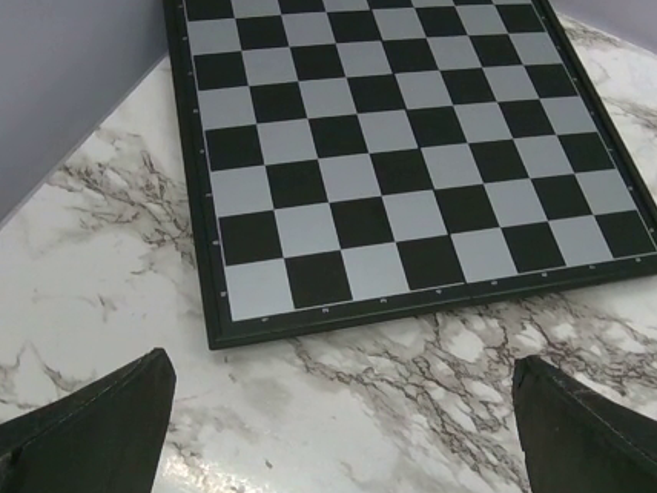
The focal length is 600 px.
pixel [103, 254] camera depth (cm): 39
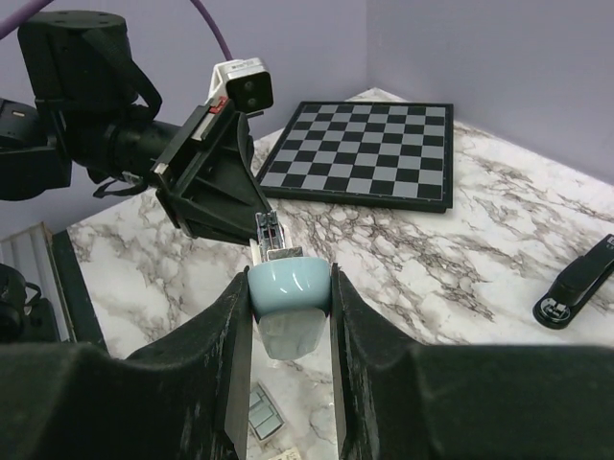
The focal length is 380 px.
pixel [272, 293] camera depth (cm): 12
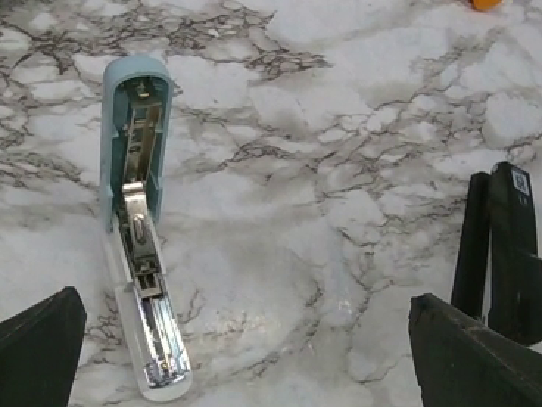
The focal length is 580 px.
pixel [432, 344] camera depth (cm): 13
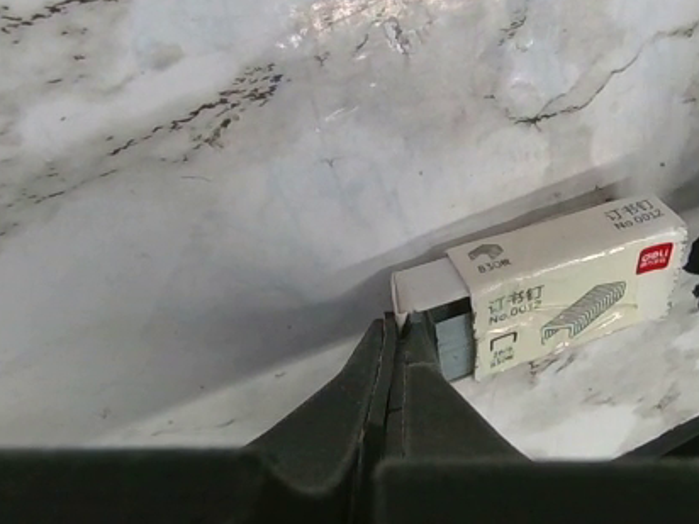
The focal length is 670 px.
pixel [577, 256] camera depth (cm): 14
